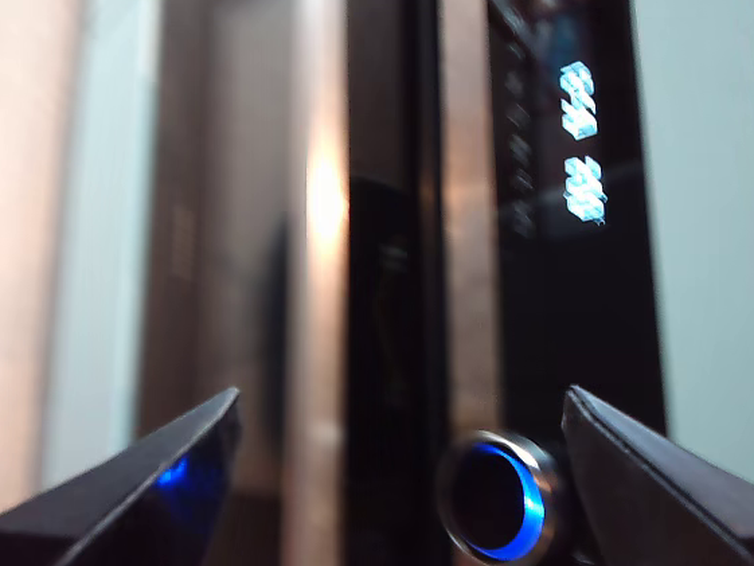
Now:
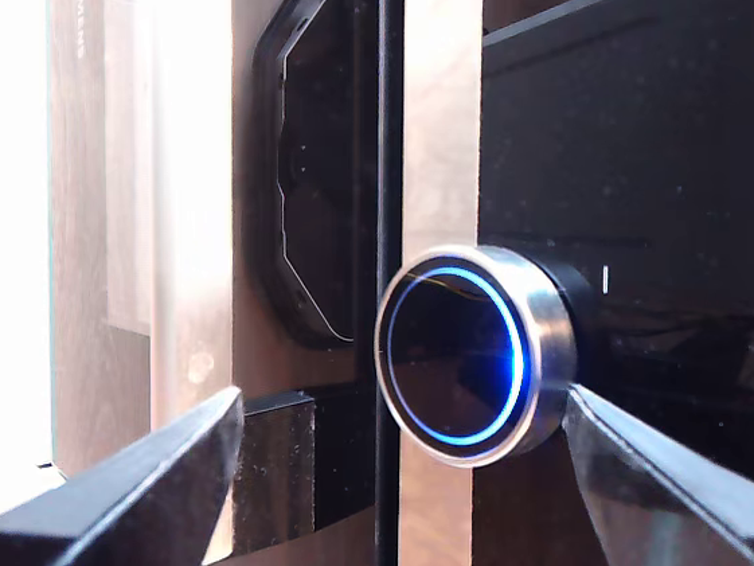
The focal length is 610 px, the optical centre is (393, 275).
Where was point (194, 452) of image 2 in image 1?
on the gripper
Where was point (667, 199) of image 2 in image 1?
hidden
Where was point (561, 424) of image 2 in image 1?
[556, 536]
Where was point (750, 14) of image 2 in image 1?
[622, 323]
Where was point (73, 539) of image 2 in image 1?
on the gripper
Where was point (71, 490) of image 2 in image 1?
on the gripper
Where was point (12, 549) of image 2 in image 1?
on the gripper
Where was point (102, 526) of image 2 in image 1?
on the gripper
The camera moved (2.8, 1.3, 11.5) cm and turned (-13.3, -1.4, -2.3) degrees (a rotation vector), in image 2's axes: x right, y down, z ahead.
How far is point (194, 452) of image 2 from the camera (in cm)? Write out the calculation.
Match in image 1: it moves with the camera, so can't triangulate
Depth ~ 10.5 cm
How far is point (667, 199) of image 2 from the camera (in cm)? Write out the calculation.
Match in image 1: hidden, so can't triangulate
Depth ~ 11.5 cm
